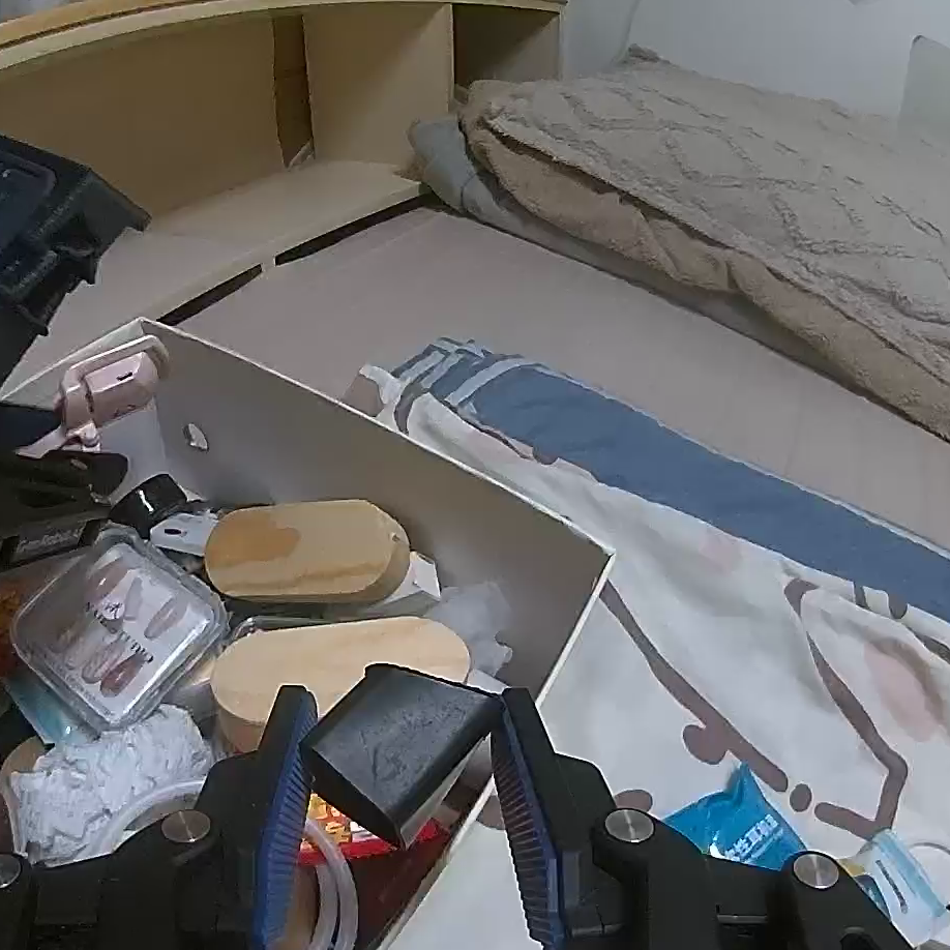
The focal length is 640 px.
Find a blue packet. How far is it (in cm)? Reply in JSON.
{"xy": [731, 825], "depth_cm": 23.9}
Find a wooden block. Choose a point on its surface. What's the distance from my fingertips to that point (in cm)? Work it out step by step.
Where the fingertips would meet: pixel (413, 718), depth ≈ 12.9 cm
Wooden block: pixel (328, 656), depth ≈ 22.5 cm
Forward = object depth − fingertip depth = 22.5 − 12.9 = 9.6 cm
Right of the fingertips ≈ -3.0 cm
Down from the fingertips ≈ 0.4 cm
Total distance = √(forward² + right² + down²) = √(9.6² + (-3.0)² + 0.4²) = 10.1 cm
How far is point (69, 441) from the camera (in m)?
0.24
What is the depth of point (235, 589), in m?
0.26
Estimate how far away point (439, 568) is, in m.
0.28
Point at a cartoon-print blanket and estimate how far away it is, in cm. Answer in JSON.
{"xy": [713, 656], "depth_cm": 30.5}
